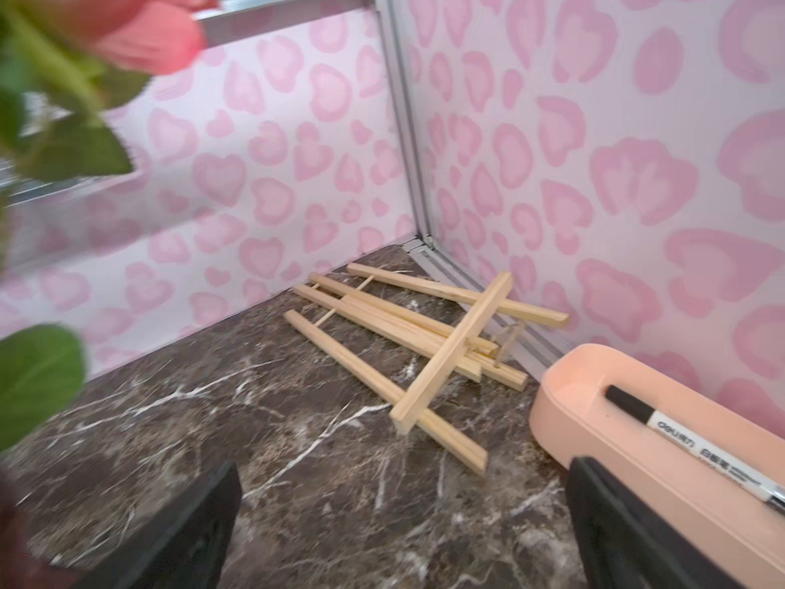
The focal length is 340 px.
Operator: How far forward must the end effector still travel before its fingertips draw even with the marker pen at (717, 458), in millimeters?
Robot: 118
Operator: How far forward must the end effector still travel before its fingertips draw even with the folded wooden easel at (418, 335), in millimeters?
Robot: 274
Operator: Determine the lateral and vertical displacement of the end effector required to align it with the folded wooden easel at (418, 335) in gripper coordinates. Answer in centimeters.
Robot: right: 2.3 and down: 13.8
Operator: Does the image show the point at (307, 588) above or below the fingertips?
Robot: Below
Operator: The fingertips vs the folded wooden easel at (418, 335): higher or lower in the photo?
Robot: Lower
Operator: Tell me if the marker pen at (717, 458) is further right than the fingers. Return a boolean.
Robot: True
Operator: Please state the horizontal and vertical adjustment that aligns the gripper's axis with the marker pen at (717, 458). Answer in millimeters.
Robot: right: 247 and down: 138
